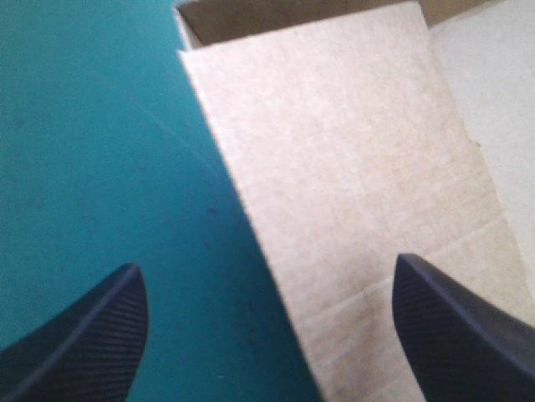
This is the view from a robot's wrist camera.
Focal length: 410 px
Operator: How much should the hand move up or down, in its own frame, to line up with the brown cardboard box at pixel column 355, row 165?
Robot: up by 2.9 cm
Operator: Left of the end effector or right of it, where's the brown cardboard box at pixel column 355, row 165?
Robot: right
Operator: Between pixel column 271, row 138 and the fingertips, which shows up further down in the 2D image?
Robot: the fingertips
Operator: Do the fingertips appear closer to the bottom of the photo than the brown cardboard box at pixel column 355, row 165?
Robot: yes
